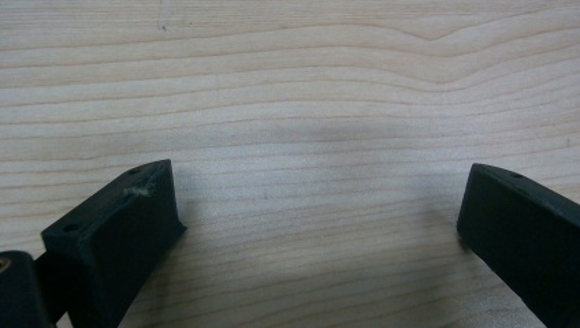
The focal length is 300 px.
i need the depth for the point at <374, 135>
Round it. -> 11 cm
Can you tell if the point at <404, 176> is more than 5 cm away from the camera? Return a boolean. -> true
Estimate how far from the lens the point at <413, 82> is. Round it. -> 12 cm
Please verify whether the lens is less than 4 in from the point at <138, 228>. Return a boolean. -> true
